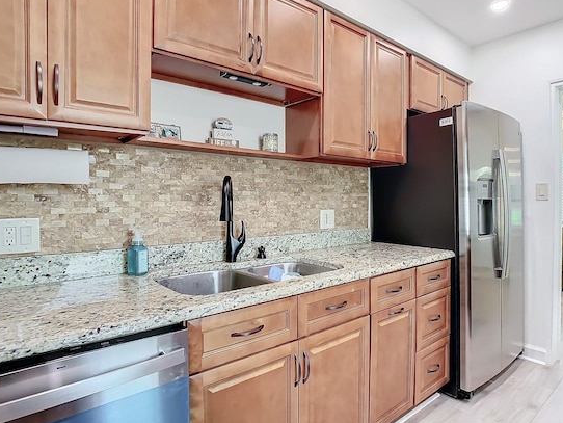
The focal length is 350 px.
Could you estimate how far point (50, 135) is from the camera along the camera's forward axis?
1.28 m

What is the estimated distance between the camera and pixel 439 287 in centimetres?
202

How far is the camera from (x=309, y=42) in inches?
70.3

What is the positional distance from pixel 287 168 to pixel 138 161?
84cm

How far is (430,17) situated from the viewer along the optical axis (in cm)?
246

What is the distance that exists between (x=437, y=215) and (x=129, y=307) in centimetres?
182

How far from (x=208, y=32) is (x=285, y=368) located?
1361mm

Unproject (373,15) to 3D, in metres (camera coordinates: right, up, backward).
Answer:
(0.56, 1.18, -2.08)

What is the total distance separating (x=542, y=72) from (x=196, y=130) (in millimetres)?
2570

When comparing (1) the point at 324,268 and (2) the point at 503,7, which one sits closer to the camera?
(1) the point at 324,268

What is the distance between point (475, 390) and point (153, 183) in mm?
2258

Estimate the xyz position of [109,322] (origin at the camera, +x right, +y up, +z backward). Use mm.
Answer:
(-441, -286, -934)

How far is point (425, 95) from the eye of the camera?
2.47 m

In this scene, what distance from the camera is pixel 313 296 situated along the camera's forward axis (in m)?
1.38

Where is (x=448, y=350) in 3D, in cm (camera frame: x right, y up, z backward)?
(102, -85, -210)

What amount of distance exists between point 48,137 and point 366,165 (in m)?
1.85

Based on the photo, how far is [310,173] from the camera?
2224mm

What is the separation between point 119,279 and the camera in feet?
4.69

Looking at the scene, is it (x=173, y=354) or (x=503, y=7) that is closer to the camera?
(x=173, y=354)

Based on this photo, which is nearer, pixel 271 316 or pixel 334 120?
pixel 271 316

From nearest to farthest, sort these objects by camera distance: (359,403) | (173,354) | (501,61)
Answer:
(173,354), (359,403), (501,61)

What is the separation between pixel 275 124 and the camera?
206 cm

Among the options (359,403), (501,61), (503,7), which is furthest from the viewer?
(501,61)
